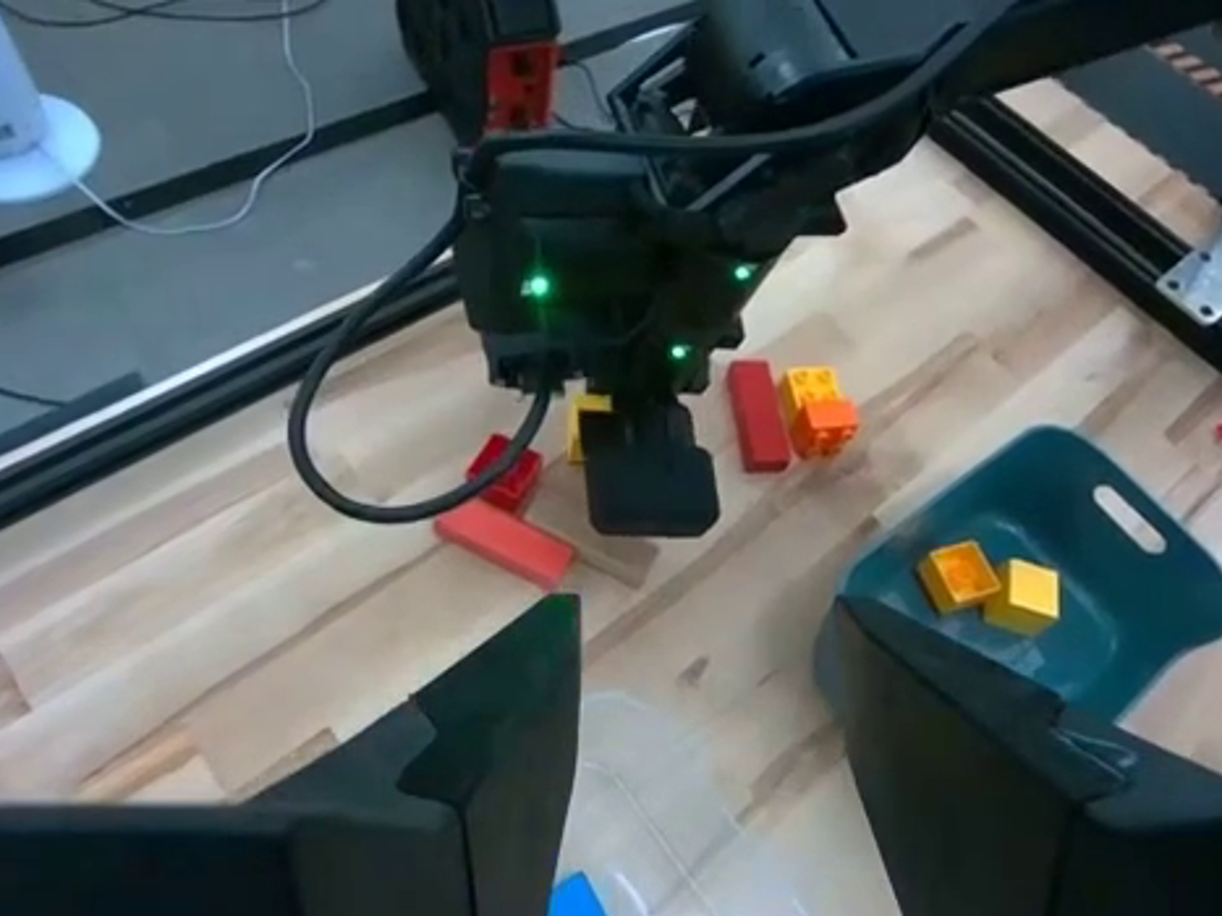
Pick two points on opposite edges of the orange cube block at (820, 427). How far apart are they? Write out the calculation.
Real size ≈ 3.9 cm
Opposite edges: (791, 427), (856, 427)
Size in the image = 856 − 791 = 65 px
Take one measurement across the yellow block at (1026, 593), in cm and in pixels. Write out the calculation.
Real size ≈ 3.9 cm
Opposite edges: (1014, 632), (1035, 567)
Size in the image = √((1035 − 1014)² + (632 − 567)²) = 68 px
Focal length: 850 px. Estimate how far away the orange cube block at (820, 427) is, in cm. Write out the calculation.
Depth = focal length × real size / size in the image = 850 × 3.9 / 65 = 51.0 cm
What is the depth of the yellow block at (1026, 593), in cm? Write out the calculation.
Depth = focal length × real size / size in the image = 850 × 3.9 / 68 = 48.8 cm
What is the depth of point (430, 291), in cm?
53.7
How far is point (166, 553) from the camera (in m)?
0.440
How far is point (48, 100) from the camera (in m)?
1.667
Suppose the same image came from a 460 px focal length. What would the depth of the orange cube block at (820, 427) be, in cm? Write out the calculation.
Depth = focal length × real size / size in the image = 460 × 3.9 / 65 = 27.6 cm
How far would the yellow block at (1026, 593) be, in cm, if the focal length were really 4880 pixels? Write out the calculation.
Depth = focal length × real size / size in the image = 4880 × 3.9 / 68 = 279.9 cm
